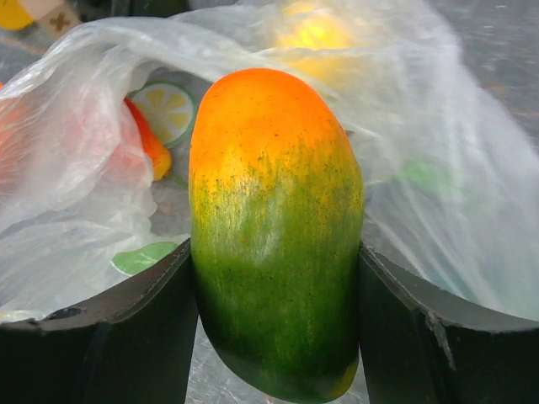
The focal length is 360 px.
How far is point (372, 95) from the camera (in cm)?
19.2
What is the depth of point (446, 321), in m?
0.06
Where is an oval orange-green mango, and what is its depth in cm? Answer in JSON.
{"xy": [274, 227], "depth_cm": 10.4}
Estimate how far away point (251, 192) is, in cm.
10.5
